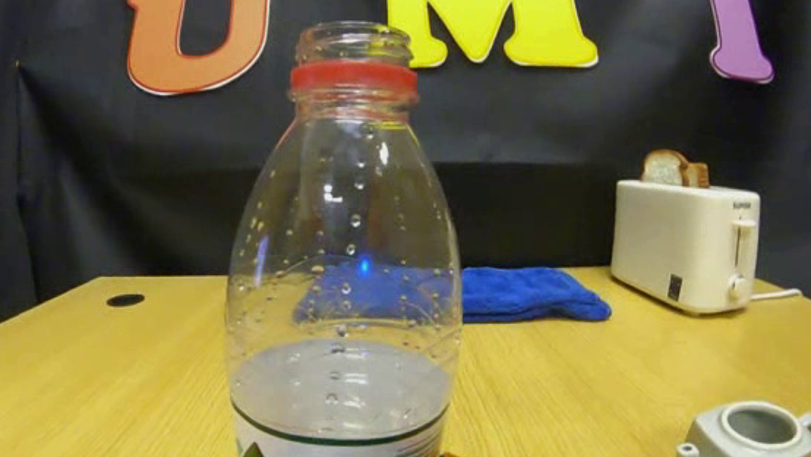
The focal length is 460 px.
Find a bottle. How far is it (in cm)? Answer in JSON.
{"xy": [343, 301], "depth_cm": 9.5}
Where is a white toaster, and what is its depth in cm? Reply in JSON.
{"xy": [681, 224], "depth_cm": 39.4}
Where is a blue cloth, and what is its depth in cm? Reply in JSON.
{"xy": [518, 293], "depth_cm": 45.9}
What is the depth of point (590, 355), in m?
0.345
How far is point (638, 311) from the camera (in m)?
0.429
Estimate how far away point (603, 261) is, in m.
0.603
